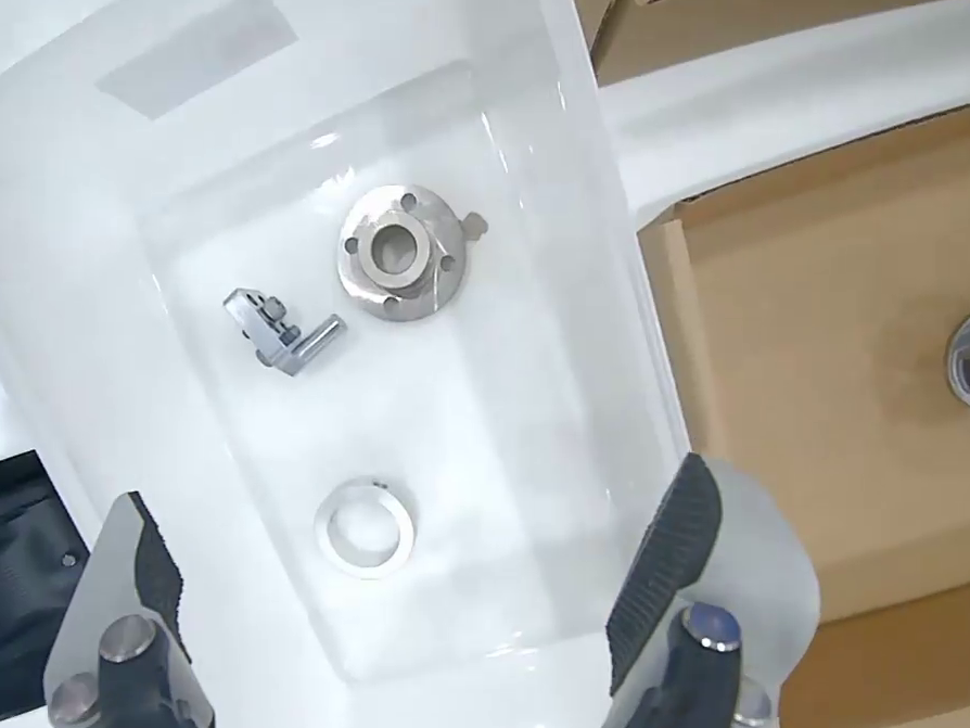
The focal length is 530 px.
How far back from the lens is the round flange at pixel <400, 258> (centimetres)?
Roughly 24.0 centimeters.
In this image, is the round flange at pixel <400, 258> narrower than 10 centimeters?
yes
